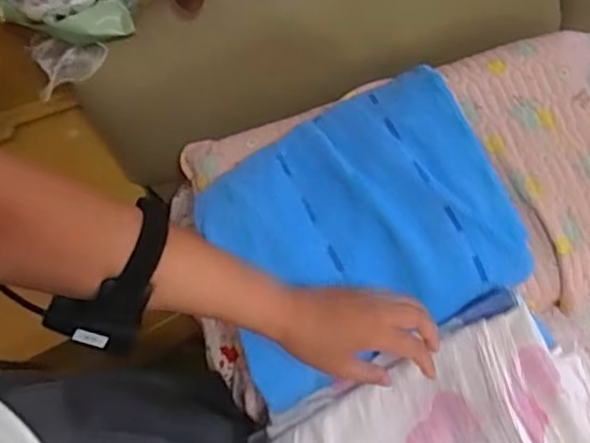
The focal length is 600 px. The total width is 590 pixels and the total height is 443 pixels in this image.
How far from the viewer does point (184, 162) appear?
91.6cm

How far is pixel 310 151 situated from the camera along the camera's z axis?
73.2cm

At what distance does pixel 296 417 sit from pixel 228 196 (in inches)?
10.33

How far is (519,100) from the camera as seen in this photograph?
813 mm

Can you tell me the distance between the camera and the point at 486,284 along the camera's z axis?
678 mm

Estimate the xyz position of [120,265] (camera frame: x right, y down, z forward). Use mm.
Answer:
(-123, 29, 474)

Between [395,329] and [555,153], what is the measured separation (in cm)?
41.5

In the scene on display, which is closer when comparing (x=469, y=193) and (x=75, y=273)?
(x=75, y=273)

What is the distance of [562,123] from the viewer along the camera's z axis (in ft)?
2.650

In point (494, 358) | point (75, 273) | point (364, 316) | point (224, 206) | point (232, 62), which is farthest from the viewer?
point (232, 62)

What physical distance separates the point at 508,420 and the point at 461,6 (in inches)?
24.12

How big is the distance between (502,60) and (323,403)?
0.532 meters

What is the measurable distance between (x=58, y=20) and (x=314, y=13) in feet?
1.101

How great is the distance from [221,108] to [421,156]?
1.426 feet

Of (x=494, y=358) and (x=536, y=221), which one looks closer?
(x=494, y=358)

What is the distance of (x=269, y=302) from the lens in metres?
0.530

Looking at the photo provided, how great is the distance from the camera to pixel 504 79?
0.822 metres

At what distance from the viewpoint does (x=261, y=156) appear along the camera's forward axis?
771 millimetres

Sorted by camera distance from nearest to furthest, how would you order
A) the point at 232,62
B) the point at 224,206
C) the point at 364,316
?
1. the point at 364,316
2. the point at 224,206
3. the point at 232,62

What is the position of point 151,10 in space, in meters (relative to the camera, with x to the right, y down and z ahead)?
(-0.205, -0.311, 0.898)

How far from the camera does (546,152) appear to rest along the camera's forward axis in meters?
0.797

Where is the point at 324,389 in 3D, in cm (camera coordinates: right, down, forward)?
(3.7, 18.5, 70.4)
